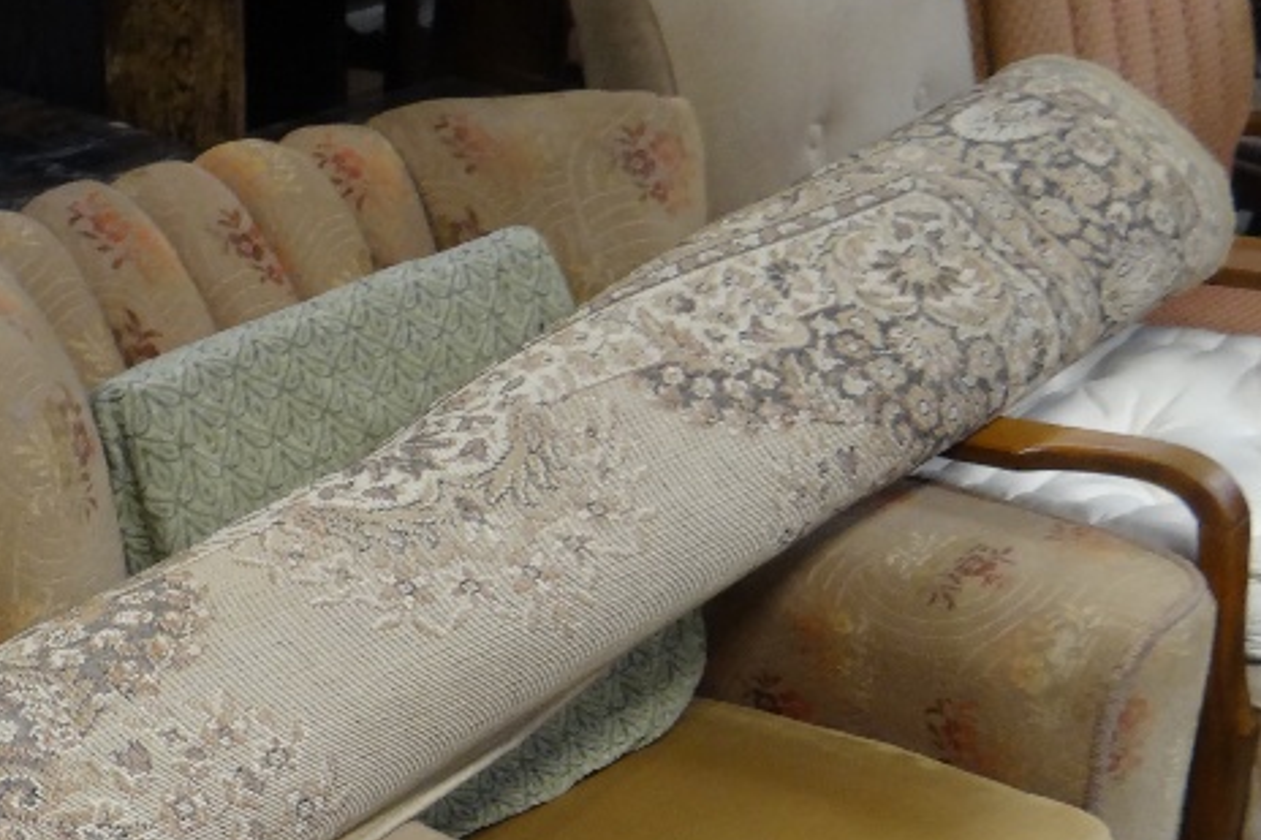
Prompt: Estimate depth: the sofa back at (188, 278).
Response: The z-distance from the camera to the sofa back at (188, 278) is 2.44 metres.

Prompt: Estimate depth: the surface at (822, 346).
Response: The z-distance from the camera to the surface at (822, 346) is 2.46 metres.

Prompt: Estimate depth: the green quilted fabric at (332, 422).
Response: The z-distance from the camera to the green quilted fabric at (332, 422) is 2.42 metres.

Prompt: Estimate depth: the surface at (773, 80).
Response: The z-distance from the camera to the surface at (773, 80) is 2.86 metres.

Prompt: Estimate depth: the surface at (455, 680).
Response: The z-distance from the camera to the surface at (455, 680) is 2.21 metres.

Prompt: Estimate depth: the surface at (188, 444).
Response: The z-distance from the camera to the surface at (188, 444) is 2.34 metres.

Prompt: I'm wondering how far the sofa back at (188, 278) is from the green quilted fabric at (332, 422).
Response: Measured in 3D, the distance from the green quilted fabric at (332, 422) to the sofa back at (188, 278) is 0.16 metres.

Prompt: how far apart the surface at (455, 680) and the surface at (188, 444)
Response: Between the surface at (455, 680) and the surface at (188, 444), the distance is 0.30 metres.

